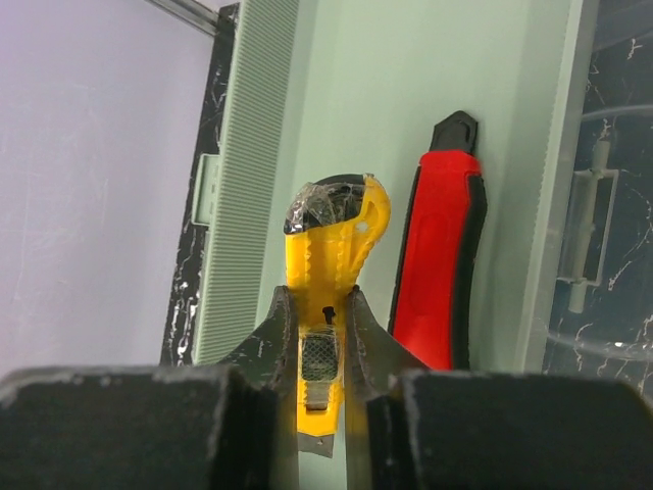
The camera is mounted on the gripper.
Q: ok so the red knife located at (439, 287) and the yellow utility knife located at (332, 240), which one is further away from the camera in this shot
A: red knife
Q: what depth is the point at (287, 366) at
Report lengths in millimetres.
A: 81
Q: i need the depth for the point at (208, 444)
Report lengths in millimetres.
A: 37
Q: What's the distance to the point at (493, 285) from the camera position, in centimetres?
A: 17.3
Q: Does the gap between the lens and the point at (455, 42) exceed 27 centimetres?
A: nope
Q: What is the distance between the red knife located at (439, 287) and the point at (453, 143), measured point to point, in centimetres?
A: 6.4
